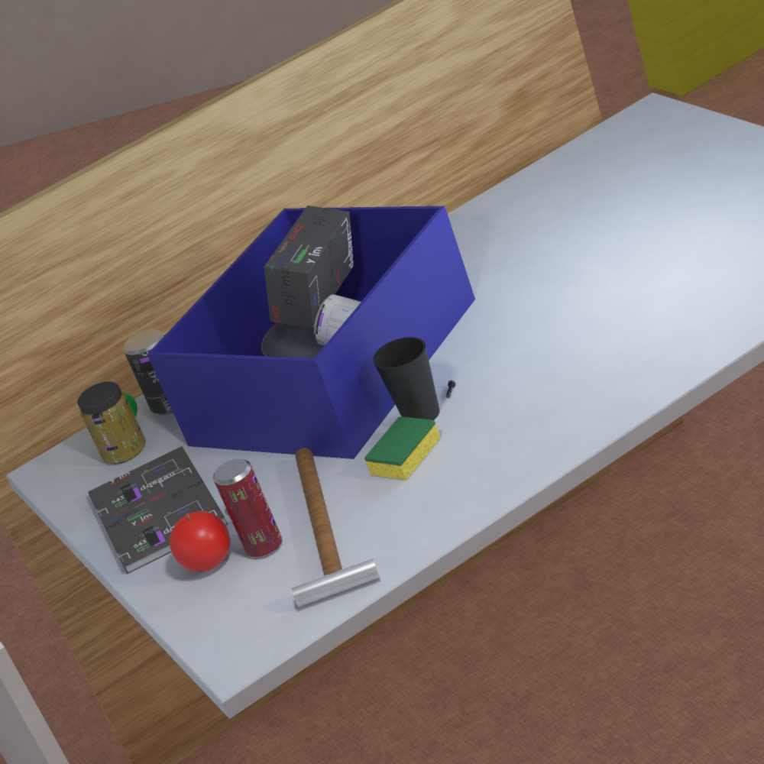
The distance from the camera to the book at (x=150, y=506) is 2.6 m.
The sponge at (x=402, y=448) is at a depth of 2.5 m.
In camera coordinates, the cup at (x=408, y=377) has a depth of 2.5 m.
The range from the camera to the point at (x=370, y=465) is 2.5 m.
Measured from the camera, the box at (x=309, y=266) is 2.6 m away.
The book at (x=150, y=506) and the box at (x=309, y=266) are 0.4 m apart.
